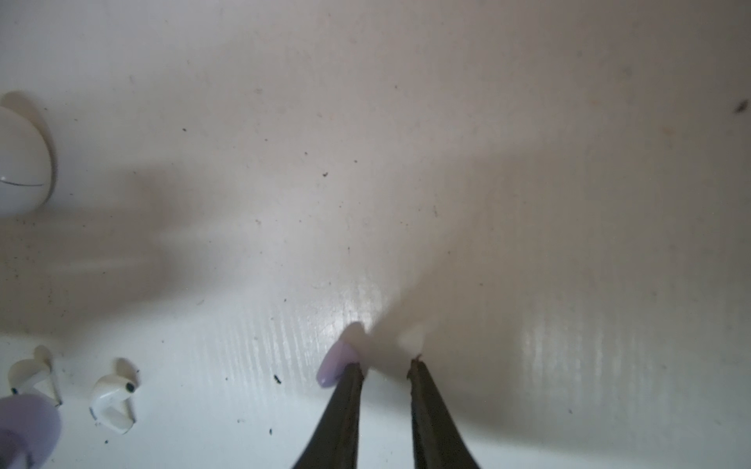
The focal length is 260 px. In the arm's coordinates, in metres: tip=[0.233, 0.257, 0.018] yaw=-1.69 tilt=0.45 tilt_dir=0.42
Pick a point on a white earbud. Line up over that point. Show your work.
White earbud: at (113, 391)
Where the gripper would land: (387, 360)
Gap right in the image ≈ -0.134 m
Gap up in the image ≈ -0.026 m
Image right, in the arm's axes = (cos(yaw), sin(yaw)) = (cos(-1.69), sin(-1.69)) = (-0.119, -0.993)
Image up, in the arm's axes = (-sin(yaw), cos(yaw)) = (0.993, -0.119)
Move = gap right × image right + gap up × image up = -0.134 × (-0.119, -0.993) + (-0.026) × (0.993, -0.119) = (-0.010, 0.136) m
Target = tip + move = (0.233, 0.257) + (-0.010, 0.136) = (0.223, 0.393) m
Length of the move = √((-0.010)² + 0.136²) = 0.136 m
Already lined up (within 0.02 m)? 0.136 ≥ 0.02, so no
